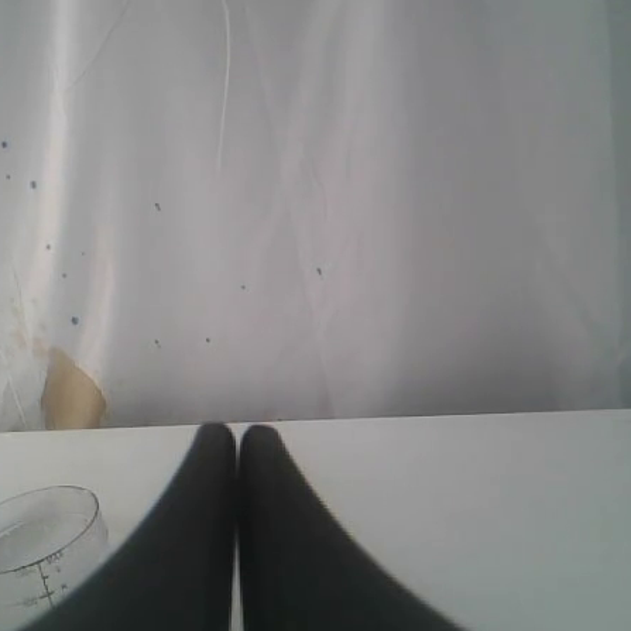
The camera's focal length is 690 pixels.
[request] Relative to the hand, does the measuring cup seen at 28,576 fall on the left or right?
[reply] left
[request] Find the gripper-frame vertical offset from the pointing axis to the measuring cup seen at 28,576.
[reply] 21.9 cm down
